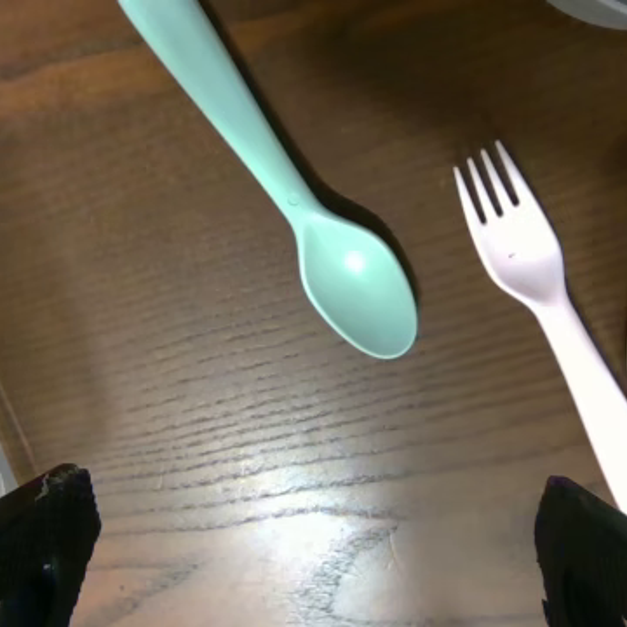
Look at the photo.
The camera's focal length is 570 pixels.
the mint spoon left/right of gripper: right
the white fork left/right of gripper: right
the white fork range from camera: 8 inches
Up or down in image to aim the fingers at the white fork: up
